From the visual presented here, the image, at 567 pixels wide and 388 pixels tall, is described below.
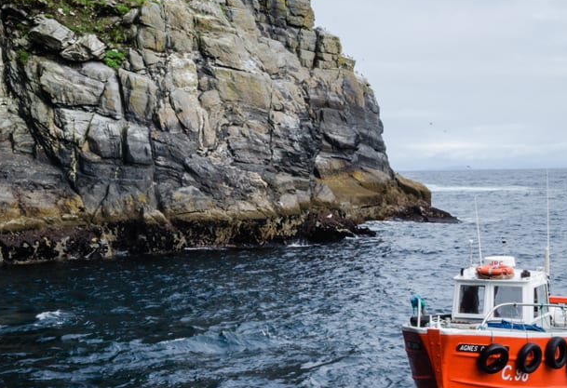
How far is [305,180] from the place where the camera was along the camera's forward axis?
49.1 metres

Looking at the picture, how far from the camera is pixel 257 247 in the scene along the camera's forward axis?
43796 millimetres

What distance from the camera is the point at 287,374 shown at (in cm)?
2018

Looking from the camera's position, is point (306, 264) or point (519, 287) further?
point (306, 264)

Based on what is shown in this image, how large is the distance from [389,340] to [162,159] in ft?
70.2

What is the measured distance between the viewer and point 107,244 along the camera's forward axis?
39320 mm

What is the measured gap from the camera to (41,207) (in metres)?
38.2

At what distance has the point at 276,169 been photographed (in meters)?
47.2

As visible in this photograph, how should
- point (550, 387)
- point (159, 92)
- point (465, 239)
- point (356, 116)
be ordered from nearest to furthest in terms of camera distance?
point (550, 387) → point (159, 92) → point (465, 239) → point (356, 116)

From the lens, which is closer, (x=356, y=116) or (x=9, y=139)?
(x=9, y=139)

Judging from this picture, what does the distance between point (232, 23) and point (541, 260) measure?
27.1 meters

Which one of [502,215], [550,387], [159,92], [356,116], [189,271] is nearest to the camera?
[550,387]

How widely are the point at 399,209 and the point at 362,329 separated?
3868 centimetres

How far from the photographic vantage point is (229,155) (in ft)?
145

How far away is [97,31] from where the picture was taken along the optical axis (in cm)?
4130

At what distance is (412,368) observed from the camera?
686 inches

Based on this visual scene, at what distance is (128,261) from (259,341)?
16201mm

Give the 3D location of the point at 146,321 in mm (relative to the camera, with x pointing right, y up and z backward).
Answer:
(-5032, -4675, -25352)

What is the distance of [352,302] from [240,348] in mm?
8451

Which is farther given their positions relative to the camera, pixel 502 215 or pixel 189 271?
pixel 502 215

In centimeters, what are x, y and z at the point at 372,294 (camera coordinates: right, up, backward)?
(405, -456, -3167)

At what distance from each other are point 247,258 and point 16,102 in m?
16.1

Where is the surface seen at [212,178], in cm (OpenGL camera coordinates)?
(-441, 99, -4279)
